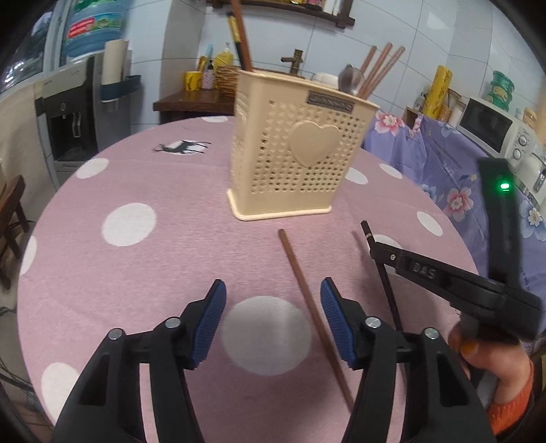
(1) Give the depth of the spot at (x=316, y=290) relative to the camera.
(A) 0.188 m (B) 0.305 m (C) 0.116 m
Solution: A
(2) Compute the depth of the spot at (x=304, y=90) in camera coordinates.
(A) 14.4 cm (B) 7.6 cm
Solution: A
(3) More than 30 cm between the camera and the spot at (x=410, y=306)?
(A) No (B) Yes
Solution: A
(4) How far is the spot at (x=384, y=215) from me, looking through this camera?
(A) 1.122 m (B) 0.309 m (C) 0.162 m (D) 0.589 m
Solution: B
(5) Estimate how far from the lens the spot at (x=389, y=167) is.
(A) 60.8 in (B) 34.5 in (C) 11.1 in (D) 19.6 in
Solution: D
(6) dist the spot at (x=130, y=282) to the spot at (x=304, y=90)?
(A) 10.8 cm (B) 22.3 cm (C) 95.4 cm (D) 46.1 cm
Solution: B
